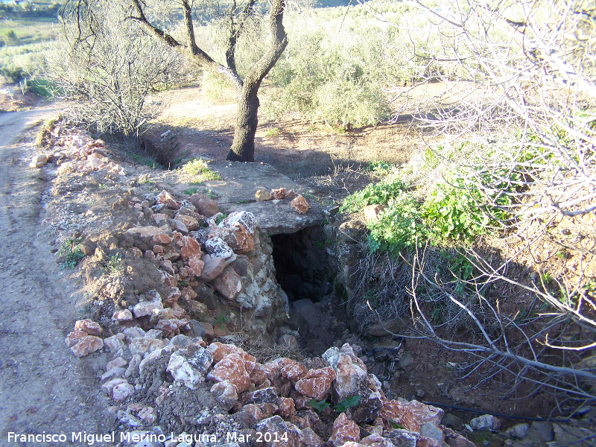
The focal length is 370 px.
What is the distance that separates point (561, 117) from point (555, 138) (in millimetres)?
528

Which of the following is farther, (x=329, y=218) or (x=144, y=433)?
(x=329, y=218)

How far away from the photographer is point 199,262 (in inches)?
173

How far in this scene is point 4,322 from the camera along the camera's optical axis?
11.1ft

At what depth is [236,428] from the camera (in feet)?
8.04

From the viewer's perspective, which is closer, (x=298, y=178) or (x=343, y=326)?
(x=343, y=326)

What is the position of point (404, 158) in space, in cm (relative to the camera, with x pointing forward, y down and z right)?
(929, -165, 269)

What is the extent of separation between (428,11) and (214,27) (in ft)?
39.8

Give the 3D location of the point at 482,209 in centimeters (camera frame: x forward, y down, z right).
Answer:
(439, -16, 221)

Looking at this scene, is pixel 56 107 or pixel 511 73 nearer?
pixel 511 73

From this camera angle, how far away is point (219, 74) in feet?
28.4

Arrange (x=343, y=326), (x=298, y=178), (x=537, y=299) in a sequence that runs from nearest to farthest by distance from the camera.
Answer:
(x=537, y=299)
(x=343, y=326)
(x=298, y=178)

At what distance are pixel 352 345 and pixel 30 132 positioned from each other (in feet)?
33.2

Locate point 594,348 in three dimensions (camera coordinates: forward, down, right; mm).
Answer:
(3746, 1275, 3026)

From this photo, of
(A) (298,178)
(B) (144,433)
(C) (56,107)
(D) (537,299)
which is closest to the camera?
(B) (144,433)

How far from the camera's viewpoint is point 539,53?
12.0 ft

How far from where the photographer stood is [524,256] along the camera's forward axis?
4.54 m

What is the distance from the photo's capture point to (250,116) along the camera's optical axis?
27.8 feet

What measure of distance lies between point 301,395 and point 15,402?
2.12 m

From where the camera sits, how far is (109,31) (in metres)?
9.91

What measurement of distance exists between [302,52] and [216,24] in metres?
2.67

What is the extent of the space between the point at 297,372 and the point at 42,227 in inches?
159

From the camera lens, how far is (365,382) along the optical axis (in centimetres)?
311
